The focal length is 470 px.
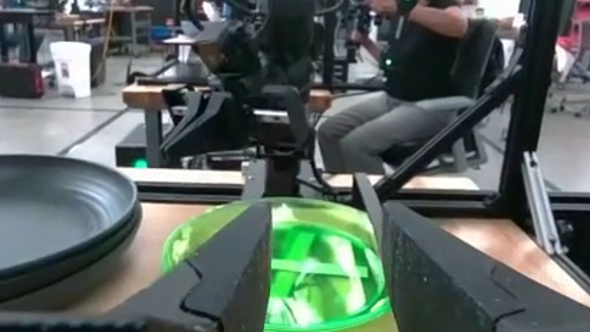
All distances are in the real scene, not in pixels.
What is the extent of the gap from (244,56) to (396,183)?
37.3cm

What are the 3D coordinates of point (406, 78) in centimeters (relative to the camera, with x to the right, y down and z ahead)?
(51.4, -40.4, 212.3)

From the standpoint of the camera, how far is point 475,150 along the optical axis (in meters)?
2.410

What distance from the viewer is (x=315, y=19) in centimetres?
49.6

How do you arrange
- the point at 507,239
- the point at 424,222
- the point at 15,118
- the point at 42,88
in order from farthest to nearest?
the point at 42,88, the point at 15,118, the point at 507,239, the point at 424,222

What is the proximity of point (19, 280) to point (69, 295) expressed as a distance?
3.4 centimetres

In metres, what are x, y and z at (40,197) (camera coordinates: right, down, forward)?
(-0.198, 0.024, 0.359)

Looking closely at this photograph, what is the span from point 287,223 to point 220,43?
192 mm

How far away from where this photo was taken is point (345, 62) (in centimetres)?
234.5

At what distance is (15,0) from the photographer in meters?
4.410

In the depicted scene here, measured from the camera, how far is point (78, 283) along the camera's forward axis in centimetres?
24.5

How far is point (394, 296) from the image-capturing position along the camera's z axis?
9.4 cm

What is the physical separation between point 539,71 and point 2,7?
5.118 metres

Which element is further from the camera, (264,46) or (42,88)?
(42,88)

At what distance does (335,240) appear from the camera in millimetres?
340

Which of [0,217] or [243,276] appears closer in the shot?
[243,276]

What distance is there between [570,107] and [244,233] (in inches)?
228.33

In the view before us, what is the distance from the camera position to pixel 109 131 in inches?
138.27

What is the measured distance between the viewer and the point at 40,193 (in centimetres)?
36.1

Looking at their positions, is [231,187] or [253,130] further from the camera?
[231,187]

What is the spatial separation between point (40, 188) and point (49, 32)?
5.031 m

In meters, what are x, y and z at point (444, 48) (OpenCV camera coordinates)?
(0.683, -0.539, 2.104)

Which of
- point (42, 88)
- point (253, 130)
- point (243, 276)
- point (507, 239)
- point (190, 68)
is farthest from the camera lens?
point (42, 88)
